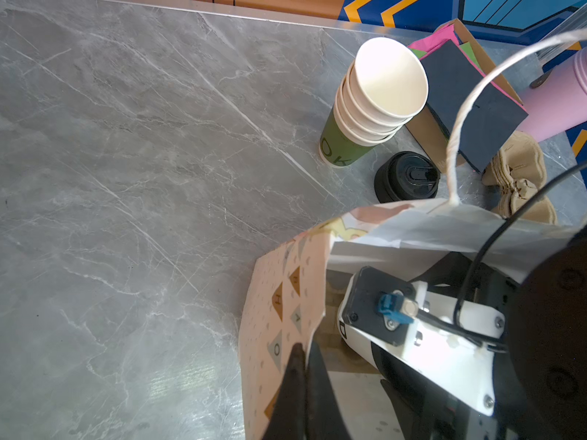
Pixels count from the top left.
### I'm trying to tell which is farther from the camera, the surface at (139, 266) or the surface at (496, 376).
the surface at (139, 266)

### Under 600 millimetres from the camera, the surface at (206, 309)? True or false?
true

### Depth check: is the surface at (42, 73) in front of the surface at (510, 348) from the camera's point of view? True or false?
false

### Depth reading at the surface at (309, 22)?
around 452 millimetres

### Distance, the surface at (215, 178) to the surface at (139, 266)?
around 139 millimetres

